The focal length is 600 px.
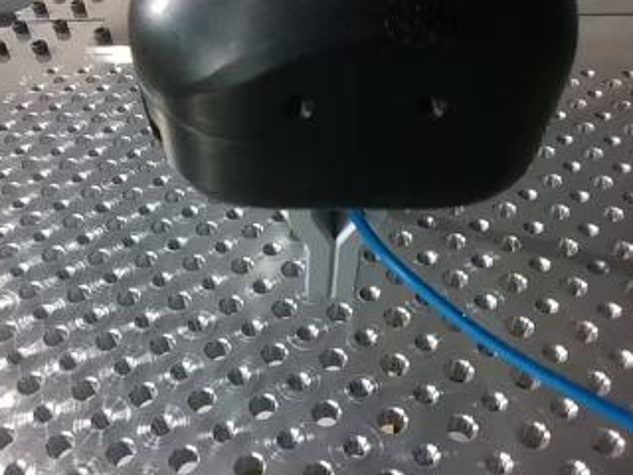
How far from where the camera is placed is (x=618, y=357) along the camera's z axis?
19.7 centimetres

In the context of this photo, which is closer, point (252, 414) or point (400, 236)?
point (252, 414)

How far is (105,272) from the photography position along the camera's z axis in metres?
0.234

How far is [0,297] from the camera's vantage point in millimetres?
227

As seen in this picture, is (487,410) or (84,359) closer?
(487,410)

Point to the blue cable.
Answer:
[501, 351]

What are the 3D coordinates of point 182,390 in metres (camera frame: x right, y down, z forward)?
(-0.044, 0.050, 0.194)

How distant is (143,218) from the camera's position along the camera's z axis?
10.08 inches

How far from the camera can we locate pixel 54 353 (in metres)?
0.207

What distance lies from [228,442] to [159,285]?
0.247 feet

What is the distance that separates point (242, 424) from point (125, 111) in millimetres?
205

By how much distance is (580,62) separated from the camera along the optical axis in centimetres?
32.9

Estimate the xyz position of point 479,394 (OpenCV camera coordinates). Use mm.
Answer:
(50, 49, 188)

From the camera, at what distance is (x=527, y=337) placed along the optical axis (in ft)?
0.664

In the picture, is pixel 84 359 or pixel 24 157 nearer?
pixel 84 359

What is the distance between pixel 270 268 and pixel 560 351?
106 millimetres

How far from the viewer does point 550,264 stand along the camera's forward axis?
0.740 ft

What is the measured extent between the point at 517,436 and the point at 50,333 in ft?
0.530
